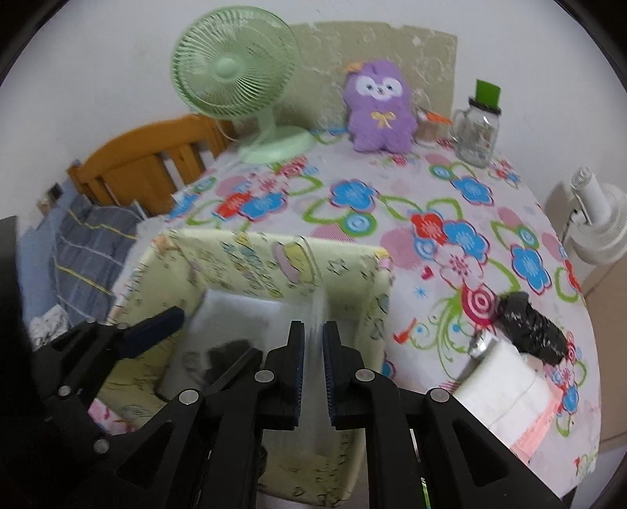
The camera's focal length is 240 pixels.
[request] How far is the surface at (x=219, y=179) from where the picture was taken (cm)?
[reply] about 43.2 cm
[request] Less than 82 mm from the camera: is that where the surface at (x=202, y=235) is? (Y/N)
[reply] N
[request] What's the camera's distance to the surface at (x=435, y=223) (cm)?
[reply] about 29.5 cm
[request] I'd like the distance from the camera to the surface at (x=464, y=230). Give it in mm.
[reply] about 281 mm
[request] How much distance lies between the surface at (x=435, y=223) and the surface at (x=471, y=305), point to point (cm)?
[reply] about 12.8 cm
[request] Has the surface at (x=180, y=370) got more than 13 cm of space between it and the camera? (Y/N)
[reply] Y
